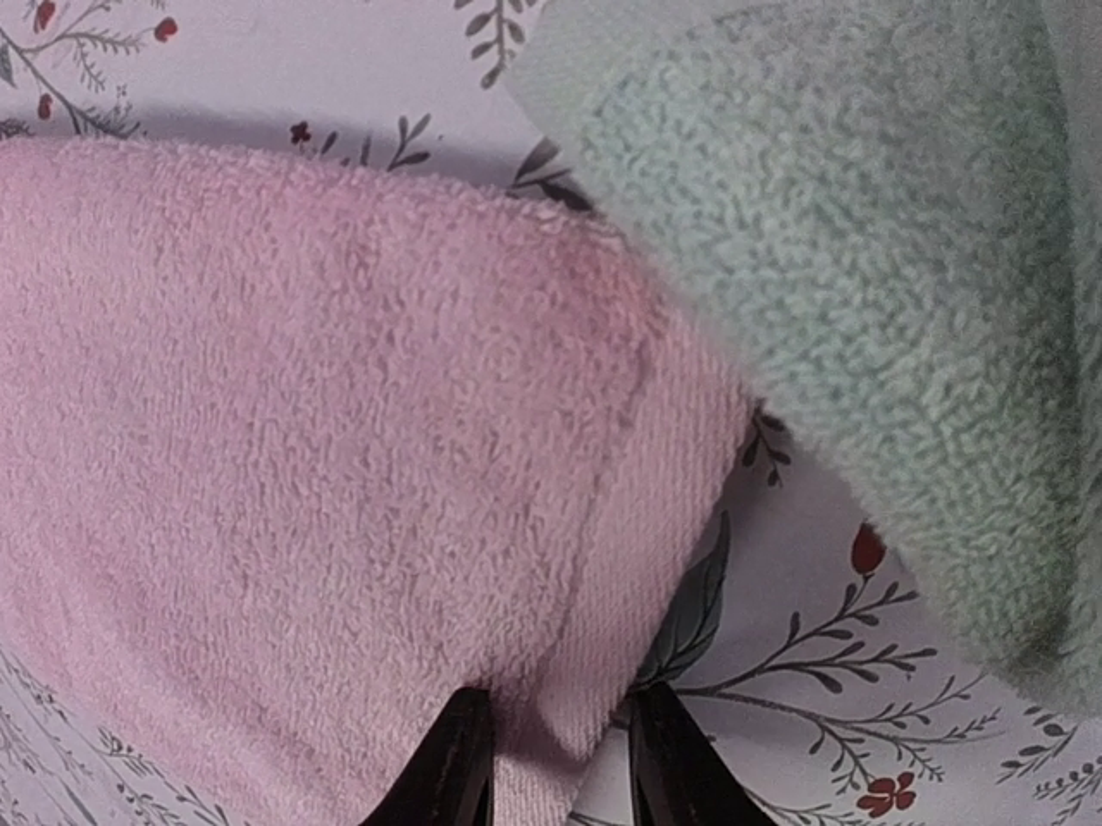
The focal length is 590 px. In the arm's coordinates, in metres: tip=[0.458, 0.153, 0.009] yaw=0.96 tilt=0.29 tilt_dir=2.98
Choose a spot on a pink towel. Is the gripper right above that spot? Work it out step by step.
Pink towel: pixel (365, 443)
Going straight down, the gripper lands at: (561, 709)
Offset right in the image ~ -0.028 m
Offset up in the image ~ 0.049 m
Image right, in the arm's axes = (cos(yaw), sin(yaw)) = (cos(0.96), sin(0.96)) = (0.574, 0.819)
Image up, in the arm's axes = (-sin(yaw), cos(yaw)) = (-0.819, 0.574)
Move = offset right * image right + offset up * image up = -0.028 * (0.574, 0.819) + 0.049 * (-0.819, 0.574) = (-0.056, 0.005) m
Target = tip + move = (0.458, 0.153) + (-0.056, 0.005) = (0.402, 0.158) m
Distance to move = sqrt((-0.056)**2 + 0.005**2) = 0.056 m
Lined up (within 0.02 m)? 0.056 >= 0.02, so no
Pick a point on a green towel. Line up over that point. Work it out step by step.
Green towel: pixel (858, 179)
Going straight down, the gripper lands at: (561, 709)
Offset right in the image ~ 0.031 m
Offset up in the image ~ 0.078 m
Image right, in the arm's axes = (cos(yaw), sin(yaw)) = (cos(0.96), sin(0.96)) = (0.574, 0.819)
Image up, in the arm's axes = (-sin(yaw), cos(yaw)) = (-0.819, 0.574)
Move = offset right * image right + offset up * image up = 0.031 * (0.574, 0.819) + 0.078 * (-0.819, 0.574) = (-0.046, 0.070) m
Target = tip + move = (0.458, 0.153) + (-0.046, 0.070) = (0.412, 0.223) m
Distance to move = sqrt((-0.046)**2 + 0.070**2) = 0.084 m
Already lined up (within 0.02 m)? 0.084 >= 0.02, so no
